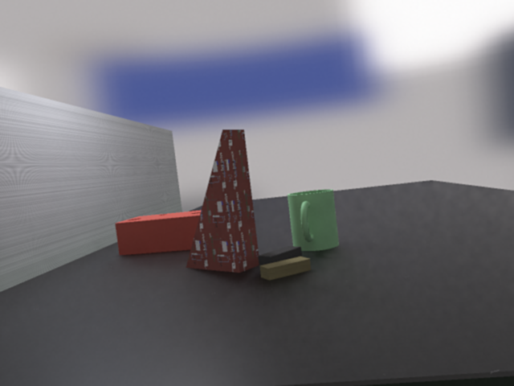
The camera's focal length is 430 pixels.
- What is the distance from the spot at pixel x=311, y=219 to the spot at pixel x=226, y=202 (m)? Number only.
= 0.149
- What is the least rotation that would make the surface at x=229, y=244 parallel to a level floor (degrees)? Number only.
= 90
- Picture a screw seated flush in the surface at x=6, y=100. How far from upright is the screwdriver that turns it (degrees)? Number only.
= 90
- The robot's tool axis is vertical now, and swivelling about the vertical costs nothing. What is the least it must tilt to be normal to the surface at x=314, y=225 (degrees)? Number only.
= 90
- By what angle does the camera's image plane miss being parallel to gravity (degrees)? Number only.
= 3
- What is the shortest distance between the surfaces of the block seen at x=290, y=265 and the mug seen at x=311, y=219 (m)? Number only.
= 0.068
